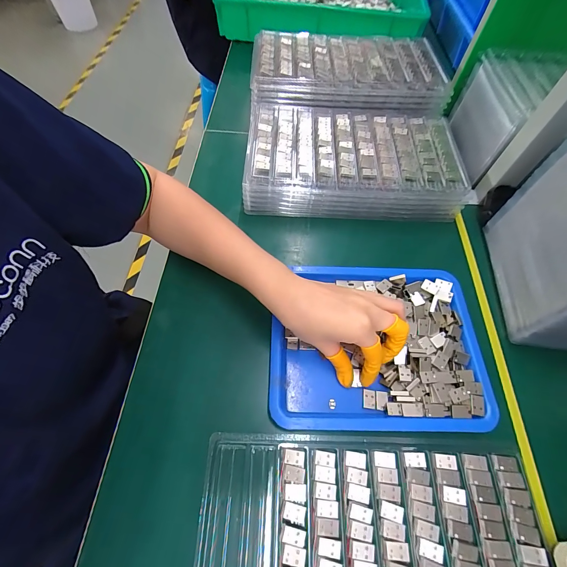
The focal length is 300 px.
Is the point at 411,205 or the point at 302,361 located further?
the point at 411,205

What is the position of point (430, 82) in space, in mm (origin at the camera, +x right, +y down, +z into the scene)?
(214, -292, 433)

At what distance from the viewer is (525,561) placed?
24.4 centimetres

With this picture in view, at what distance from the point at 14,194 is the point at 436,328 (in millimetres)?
378

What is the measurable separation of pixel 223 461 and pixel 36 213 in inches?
9.83

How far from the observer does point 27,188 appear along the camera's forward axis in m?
0.19

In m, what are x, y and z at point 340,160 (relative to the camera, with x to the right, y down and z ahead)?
(0.078, -0.166, 0.403)

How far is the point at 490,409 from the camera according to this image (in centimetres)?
28.3

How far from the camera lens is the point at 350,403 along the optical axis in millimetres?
301

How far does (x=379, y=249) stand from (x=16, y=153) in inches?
15.88

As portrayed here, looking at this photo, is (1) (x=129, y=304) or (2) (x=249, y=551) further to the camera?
(1) (x=129, y=304)

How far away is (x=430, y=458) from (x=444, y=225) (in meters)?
0.30

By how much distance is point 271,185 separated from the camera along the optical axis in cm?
38.4

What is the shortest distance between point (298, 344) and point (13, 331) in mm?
236

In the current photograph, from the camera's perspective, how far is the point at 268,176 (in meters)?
0.39

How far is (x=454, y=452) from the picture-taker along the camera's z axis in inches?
11.07

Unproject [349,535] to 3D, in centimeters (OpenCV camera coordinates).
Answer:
(5.5, 21.1, 24.9)

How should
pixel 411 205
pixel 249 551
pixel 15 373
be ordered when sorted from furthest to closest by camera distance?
pixel 411 205
pixel 249 551
pixel 15 373

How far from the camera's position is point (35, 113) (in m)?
0.21

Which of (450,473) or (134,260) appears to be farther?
(134,260)

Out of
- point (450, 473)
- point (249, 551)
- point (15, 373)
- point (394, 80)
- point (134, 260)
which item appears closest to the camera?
point (15, 373)

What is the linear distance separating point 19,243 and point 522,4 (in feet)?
2.22

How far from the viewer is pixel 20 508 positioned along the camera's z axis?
0.21 meters
